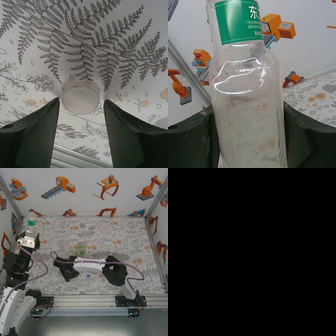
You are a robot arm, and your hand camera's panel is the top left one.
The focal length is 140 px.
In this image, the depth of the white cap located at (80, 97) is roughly fourteen centimetres.
